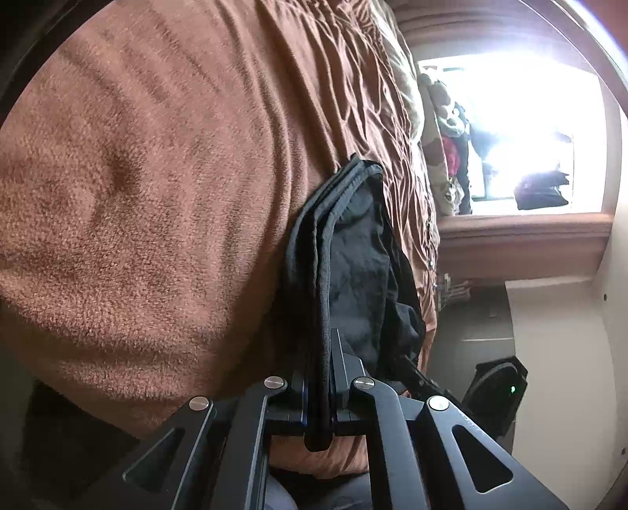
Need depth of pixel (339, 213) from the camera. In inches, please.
6.5in
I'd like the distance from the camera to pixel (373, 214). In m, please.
0.238m
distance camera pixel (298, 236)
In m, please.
0.141m
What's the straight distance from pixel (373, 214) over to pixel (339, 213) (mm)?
87mm
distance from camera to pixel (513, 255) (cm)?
145.1cm
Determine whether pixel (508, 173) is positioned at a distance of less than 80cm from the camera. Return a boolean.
false
